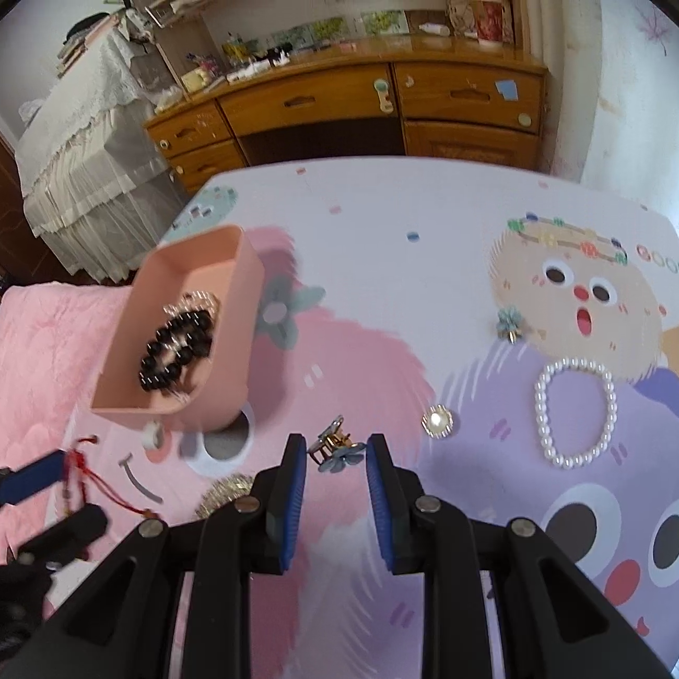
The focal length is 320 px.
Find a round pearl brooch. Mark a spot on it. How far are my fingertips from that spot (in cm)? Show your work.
Where the fingertips would meet: pixel (338, 447), depth ≈ 12.9 cm
Round pearl brooch: pixel (436, 420), depth ≈ 19.0 cm
Ahead = object depth - fingertip depth = 19.0 - 12.9 = 6.1 cm
Right of the fingertips ≈ 6.2 cm
Down from the fingertips ≈ 0.1 cm
Total distance = sqrt(ahead^2 + right^2 + down^2) = sqrt(6.1^2 + 6.2^2 + 0.1^2) = 8.7 cm
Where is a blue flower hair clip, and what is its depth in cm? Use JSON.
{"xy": [337, 449], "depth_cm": 13.1}
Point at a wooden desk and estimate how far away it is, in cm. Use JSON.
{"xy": [360, 104], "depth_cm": 58.8}
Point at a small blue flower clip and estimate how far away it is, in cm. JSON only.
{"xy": [511, 324], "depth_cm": 19.2}
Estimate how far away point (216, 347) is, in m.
0.20
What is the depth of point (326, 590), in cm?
15.9
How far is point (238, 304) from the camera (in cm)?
23.2
